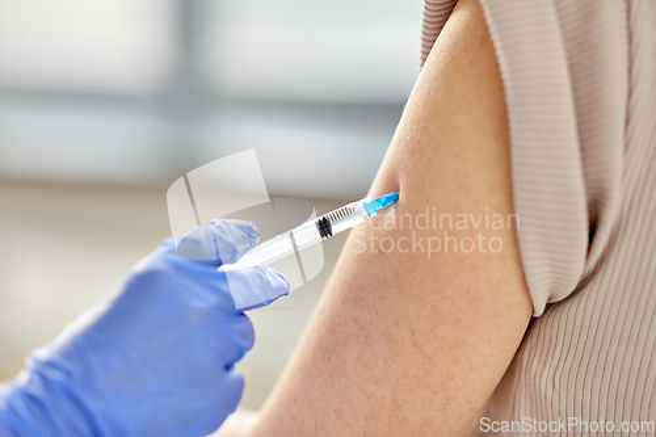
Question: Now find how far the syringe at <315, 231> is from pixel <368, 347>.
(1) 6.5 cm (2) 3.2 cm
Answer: (1) 6.5 cm

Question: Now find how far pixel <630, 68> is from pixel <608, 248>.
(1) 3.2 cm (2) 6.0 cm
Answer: (2) 6.0 cm

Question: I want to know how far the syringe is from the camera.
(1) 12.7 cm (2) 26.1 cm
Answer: (2) 26.1 cm

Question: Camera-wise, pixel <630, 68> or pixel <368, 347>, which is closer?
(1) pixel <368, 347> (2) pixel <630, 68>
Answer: (2) pixel <630, 68>

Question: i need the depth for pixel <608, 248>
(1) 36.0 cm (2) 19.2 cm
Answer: (2) 19.2 cm

